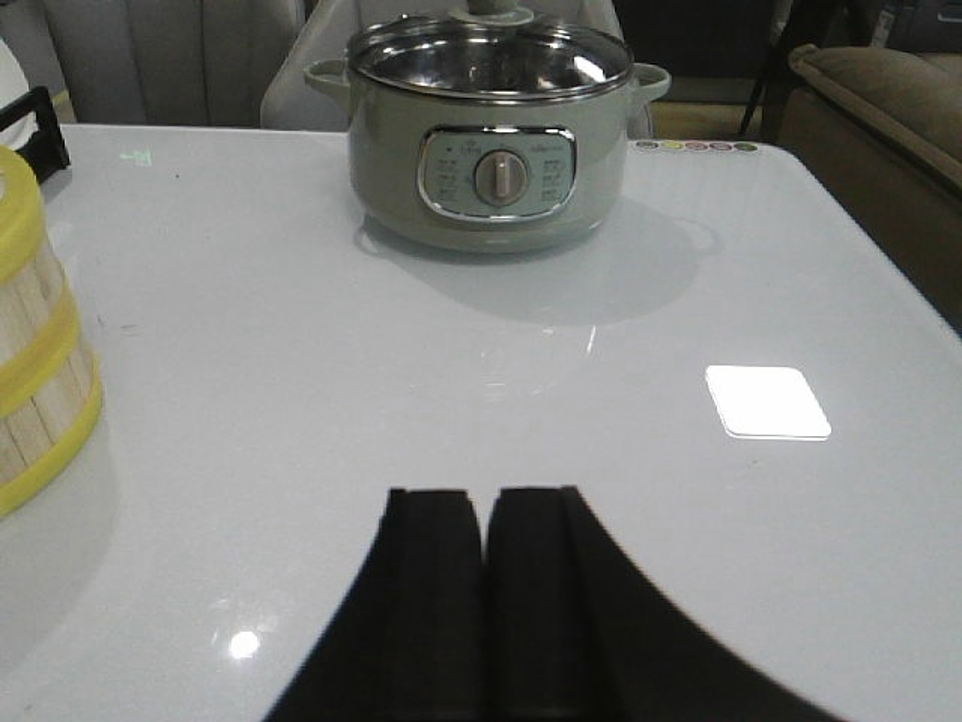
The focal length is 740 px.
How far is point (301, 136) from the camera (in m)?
0.830
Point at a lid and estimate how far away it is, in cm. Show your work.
Location: (546, 59)
Edge pixels: (349, 60), (632, 57)
Span in pixels = √((632 - 349)² + (60 - 57)²) = 283 px
Real span ≈ 22.9 cm
Depth = focal length · real span / span in pixels = 740 · 22.9 / 283 = 59.9 cm
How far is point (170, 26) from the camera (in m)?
1.377
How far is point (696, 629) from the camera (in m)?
0.081
